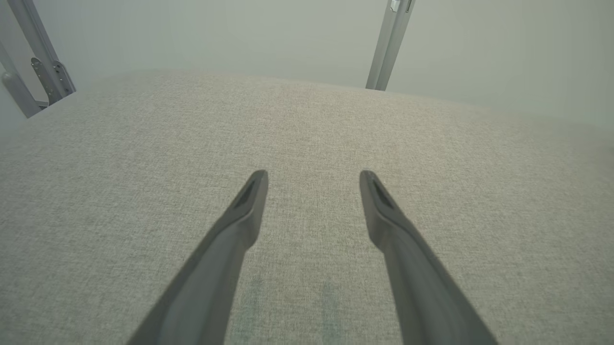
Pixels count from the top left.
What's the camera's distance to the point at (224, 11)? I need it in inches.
22.3 in

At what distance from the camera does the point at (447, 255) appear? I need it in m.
0.172 m

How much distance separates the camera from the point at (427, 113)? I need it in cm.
34.4 cm

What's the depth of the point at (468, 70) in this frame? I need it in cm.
67.4 cm

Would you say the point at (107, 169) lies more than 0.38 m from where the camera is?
No

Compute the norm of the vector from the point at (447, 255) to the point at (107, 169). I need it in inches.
11.2 in

